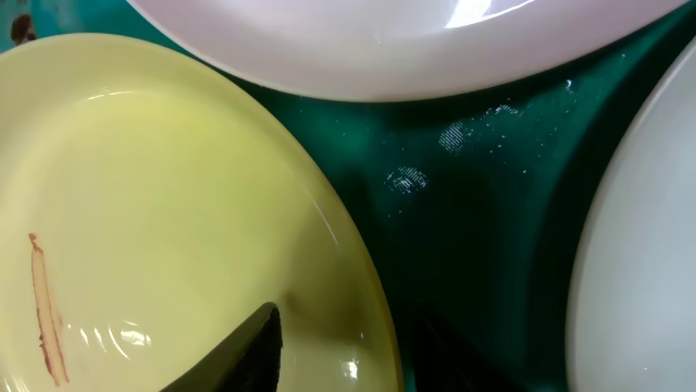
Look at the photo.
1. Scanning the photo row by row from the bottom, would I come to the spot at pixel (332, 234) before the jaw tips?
no
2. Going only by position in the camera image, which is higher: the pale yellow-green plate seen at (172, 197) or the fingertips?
the pale yellow-green plate seen at (172, 197)
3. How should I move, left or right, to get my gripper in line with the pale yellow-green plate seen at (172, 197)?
left
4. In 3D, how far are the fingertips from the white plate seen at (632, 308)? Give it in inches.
around 2.6 in
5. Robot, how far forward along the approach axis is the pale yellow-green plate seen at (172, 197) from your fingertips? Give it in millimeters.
around 32 mm
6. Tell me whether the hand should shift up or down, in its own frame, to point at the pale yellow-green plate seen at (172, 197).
up
